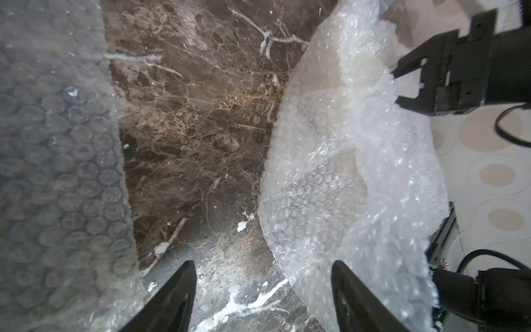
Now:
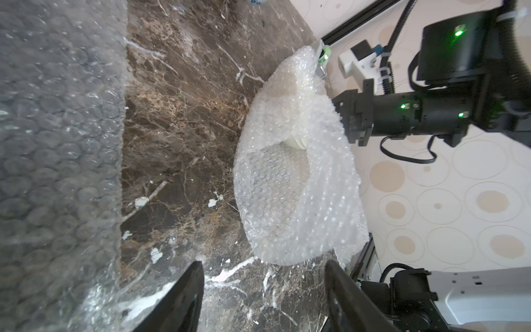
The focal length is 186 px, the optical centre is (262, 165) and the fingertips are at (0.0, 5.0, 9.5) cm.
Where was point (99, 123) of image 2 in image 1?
[97, 179]
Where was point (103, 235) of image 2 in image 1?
[126, 296]
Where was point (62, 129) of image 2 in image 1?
[59, 200]
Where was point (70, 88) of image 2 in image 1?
[55, 150]
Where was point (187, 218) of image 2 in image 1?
[214, 252]
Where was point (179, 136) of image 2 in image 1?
[193, 159]
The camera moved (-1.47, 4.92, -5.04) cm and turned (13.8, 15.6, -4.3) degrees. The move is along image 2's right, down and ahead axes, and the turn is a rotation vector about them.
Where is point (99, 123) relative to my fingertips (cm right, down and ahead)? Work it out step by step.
Match in image 1: (97, 179)
Lens distortion: small
Without the rotation = (97, 179) rotated by (-13.8, -15.6, 4.3) degrees = (-43, 220)
Disparity in x = -43 - 99 = -142 px
Pixels from centre = -43 - 262 = -305 px
Depth = (focal length * move right - pixels from centre * move ahead) / disparity = (186 * (-1.47) - (-305) * (-5.04)) / (-142) = (-273.42 - 1537.2) / (-142) = -1810.62 / (-142) = 12.8 cm
Right of the camera ~ -11.3 cm
Down from the camera ~ -2.7 cm
Offset = (right, down, depth) - fingertips = (-11.3, -2.7, 12.8) - (0.0, 5.0, 9.5) = (-11.3, -7.7, 3.3) cm
If I closed now, would that point be between the fingertips? no
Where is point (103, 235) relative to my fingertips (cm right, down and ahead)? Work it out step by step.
Match in image 1: (126, 296)
Lens distortion: small
Without the rotation = (126, 296) rotated by (-13.8, -15.6, 4.3) degrees = (-64, 434)
Disparity in y = 434 - 235 = 199 px
Pixels from centre = 434 - 165 = 269 px
Depth = (focal length * move down - pixels from centre * move ahead) / disparity = (186 * 4.92 - 269 * (-5.04)) / 199 = (915.12 - (-1355.76)) / 199 = 2270.88 / 199 = 11.4 cm
Right of the camera ~ -9.8 cm
Down from the camera ~ 4.0 cm
Offset = (right, down, depth) - fingertips = (-9.8, 4.0, 11.4) - (0.0, 5.0, 9.5) = (-9.8, -1.0, 1.9) cm
If I closed now, would that point be between the fingertips? no
